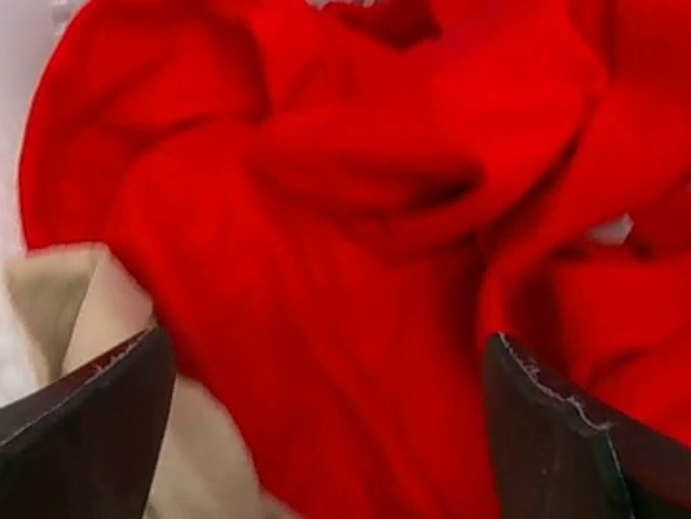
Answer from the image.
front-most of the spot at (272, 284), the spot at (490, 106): the spot at (490, 106)
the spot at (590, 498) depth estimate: 3.3 inches
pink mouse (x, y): pink mouse not visible
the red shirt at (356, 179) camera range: 8.6 inches
